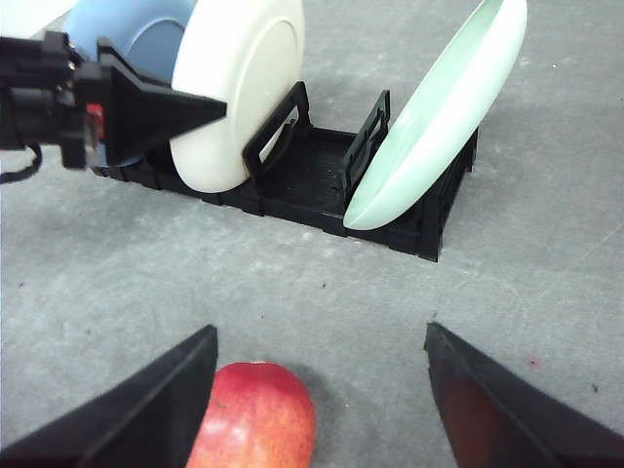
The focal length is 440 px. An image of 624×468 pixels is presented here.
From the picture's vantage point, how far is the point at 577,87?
45.1 cm

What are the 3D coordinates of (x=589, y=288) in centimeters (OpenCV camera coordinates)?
(19.0, 3.9, 31.3)

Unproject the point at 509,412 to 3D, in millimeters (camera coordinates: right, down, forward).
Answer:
(34, 32, 80)

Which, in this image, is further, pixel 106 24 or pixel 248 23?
pixel 106 24

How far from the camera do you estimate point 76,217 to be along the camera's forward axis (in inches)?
18.45

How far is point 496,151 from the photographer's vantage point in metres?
0.413

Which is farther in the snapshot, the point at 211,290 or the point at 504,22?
the point at 211,290

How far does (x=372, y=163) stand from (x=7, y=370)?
35.1 centimetres

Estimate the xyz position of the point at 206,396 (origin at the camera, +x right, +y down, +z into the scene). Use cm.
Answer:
(-2.9, 4.2, 11.4)

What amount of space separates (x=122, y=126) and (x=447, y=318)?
0.847ft

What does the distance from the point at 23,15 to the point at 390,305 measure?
895 mm

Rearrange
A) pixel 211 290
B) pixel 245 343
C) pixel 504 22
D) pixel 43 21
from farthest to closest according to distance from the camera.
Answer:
pixel 43 21 > pixel 211 290 > pixel 245 343 > pixel 504 22

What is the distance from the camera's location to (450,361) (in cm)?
10.3

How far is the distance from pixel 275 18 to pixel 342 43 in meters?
0.285

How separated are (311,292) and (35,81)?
0.766 ft

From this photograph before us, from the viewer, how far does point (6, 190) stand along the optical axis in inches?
20.59

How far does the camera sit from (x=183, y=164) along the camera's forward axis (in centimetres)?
34.1

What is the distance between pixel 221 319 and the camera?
357mm

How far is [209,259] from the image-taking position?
0.398 meters

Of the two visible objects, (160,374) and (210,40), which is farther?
(210,40)

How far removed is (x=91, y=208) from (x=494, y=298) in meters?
0.409

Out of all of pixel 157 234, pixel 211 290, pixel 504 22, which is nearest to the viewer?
pixel 504 22

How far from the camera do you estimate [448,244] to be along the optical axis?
1.176 ft
